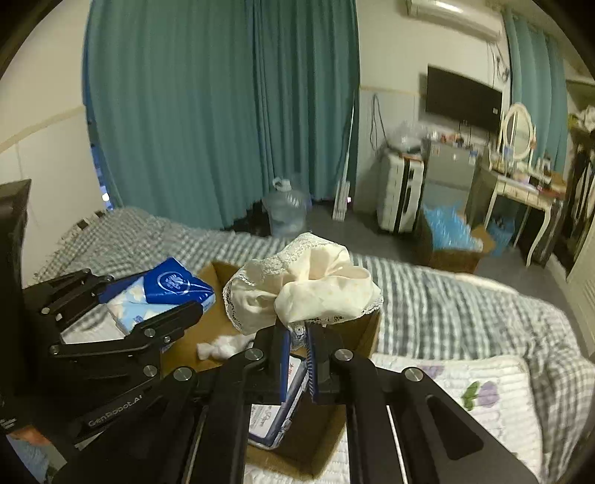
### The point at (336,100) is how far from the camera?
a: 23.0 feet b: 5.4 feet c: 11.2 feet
b

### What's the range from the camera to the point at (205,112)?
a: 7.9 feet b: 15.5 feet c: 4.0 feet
c

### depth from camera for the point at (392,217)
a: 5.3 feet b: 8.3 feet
a

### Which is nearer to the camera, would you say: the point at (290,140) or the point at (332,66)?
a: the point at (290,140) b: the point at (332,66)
b

